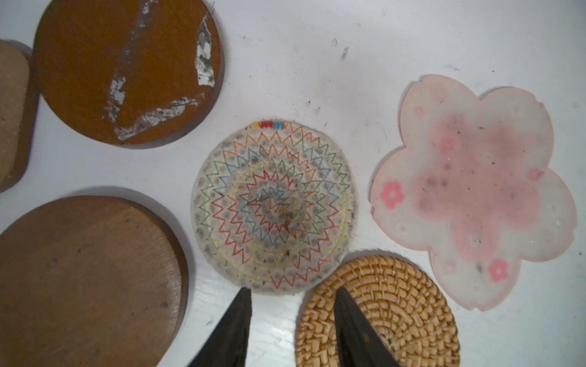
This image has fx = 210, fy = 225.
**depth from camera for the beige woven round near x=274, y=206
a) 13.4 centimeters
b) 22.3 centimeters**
a

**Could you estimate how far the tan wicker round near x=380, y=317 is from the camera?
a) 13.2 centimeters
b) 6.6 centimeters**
a

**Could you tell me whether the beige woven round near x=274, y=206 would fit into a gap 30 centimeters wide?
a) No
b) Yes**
b

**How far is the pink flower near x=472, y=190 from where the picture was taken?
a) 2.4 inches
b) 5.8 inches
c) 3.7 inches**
b

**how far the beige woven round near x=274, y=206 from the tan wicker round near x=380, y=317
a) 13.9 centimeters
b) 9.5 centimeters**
b

